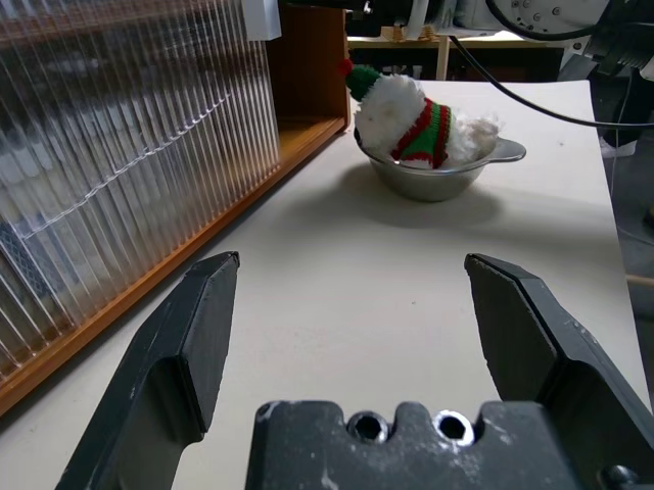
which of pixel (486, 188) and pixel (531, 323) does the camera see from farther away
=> pixel (486, 188)
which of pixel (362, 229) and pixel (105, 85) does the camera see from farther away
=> pixel (362, 229)
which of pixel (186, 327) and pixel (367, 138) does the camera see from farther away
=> pixel (367, 138)
